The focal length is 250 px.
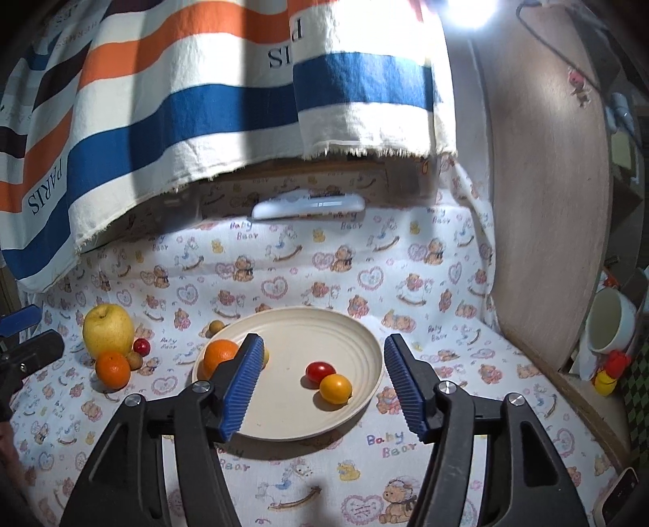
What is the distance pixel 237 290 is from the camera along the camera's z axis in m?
0.33

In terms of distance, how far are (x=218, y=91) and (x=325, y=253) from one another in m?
0.25

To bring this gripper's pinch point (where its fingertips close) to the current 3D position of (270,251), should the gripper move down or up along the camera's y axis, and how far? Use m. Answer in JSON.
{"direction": "up", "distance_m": 0.065}

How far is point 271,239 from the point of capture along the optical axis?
30.5 centimetres

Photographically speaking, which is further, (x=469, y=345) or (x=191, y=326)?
(x=191, y=326)

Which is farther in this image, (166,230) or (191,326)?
(191,326)

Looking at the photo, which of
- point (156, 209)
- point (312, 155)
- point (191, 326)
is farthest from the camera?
point (191, 326)

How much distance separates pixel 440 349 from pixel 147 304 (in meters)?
0.44

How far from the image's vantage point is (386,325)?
13.34 inches

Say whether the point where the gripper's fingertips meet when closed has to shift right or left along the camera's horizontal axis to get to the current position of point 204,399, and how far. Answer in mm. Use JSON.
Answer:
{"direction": "left", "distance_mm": 39}

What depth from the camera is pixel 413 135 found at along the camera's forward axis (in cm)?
22.1

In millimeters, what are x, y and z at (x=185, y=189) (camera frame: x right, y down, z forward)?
(-194, -119, 295)

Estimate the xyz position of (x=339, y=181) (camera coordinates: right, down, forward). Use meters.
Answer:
(0.025, -0.160, 0.407)

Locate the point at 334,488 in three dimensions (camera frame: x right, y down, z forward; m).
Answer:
(0.007, 0.153, 0.129)

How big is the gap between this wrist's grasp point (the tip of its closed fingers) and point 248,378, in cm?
5.1

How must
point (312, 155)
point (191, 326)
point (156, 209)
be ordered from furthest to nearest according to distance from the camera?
point (191, 326) > point (156, 209) > point (312, 155)

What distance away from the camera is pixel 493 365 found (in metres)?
0.23

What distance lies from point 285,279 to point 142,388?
9.30 inches

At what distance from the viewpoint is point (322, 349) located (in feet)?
0.90

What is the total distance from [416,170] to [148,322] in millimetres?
465

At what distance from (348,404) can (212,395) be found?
0.534 ft

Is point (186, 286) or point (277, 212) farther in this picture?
point (186, 286)

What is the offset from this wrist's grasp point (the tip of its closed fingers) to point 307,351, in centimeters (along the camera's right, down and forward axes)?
(-2.1, 5.1, 14.2)

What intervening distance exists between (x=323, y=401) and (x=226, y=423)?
6.45 inches

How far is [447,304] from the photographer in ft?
1.08

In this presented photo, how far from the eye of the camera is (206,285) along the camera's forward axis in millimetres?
320

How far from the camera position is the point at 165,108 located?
187mm
